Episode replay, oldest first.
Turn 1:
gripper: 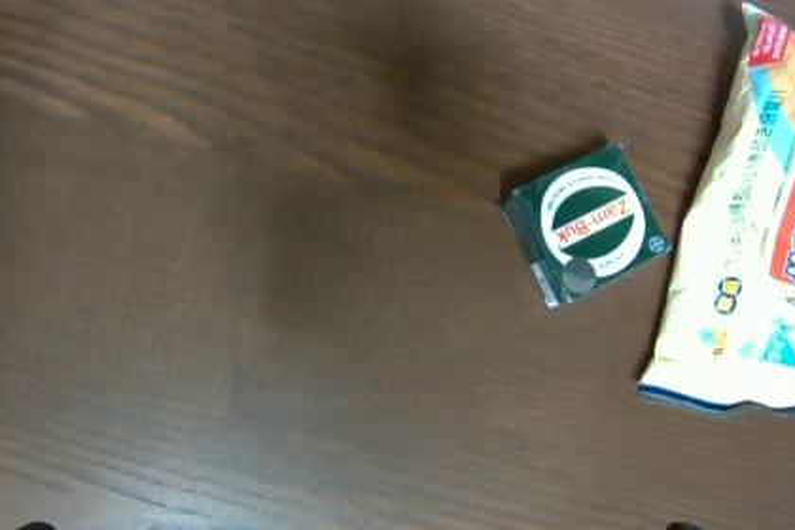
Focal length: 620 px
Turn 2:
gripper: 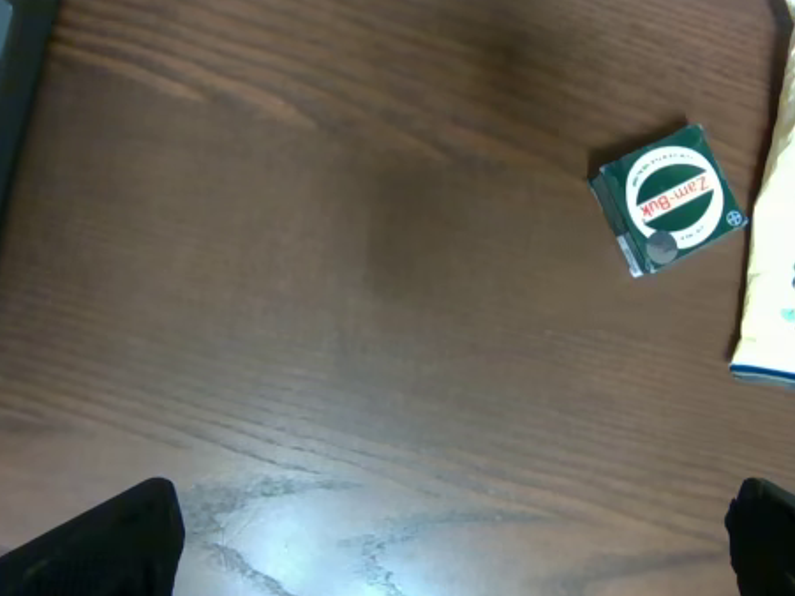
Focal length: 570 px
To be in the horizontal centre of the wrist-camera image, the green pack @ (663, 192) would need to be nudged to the left.
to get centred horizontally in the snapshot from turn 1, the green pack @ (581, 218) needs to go left.
